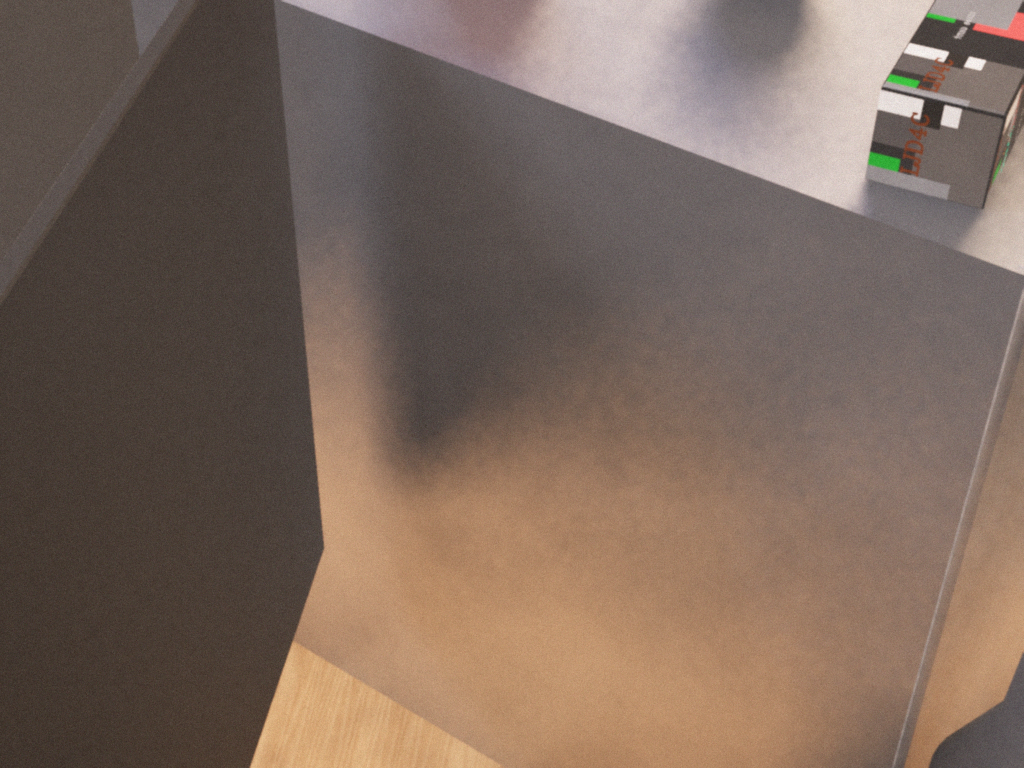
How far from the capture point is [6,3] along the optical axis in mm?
3630

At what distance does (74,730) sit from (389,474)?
1.137 feet

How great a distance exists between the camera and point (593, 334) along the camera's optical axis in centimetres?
71.6

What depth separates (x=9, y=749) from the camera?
0.487 meters

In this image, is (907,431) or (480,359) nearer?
(907,431)

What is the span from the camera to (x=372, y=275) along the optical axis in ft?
2.580

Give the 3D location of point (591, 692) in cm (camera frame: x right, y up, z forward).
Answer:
(4.3, -16.7, 86.8)

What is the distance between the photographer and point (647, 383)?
0.712 meters

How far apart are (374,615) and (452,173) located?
0.344 metres

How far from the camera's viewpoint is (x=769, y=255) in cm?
63.1

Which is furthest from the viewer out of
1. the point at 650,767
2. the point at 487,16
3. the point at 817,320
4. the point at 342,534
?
the point at 342,534

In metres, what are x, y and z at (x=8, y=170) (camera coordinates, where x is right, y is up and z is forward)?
(-0.977, 0.414, 3.107)

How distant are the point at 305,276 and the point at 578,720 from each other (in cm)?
29.0

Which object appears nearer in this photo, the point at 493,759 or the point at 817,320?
the point at 817,320

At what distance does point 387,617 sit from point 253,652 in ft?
0.632

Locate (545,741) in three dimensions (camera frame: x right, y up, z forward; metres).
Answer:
(0.019, -0.206, 0.923)

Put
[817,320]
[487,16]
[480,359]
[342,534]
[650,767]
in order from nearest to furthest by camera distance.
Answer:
[817,320]
[487,16]
[480,359]
[650,767]
[342,534]

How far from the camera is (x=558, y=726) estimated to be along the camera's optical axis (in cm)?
90.6

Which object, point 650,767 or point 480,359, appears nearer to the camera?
point 480,359

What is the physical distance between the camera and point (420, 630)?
3.079 ft

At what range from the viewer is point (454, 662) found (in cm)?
93.5

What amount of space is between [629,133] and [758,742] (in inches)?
13.13

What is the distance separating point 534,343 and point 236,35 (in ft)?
0.658
